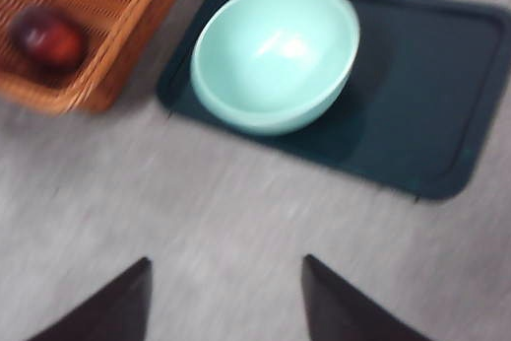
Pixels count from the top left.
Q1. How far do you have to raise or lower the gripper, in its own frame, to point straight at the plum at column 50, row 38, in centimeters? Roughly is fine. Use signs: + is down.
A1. -3

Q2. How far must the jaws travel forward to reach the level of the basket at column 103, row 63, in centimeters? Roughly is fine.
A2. 27

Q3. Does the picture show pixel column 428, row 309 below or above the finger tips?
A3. Below

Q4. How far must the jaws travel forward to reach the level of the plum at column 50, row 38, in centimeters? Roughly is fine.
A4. 32

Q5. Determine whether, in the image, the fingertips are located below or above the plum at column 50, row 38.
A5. Below

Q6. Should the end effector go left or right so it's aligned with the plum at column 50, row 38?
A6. left

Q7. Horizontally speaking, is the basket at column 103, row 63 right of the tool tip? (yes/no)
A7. No

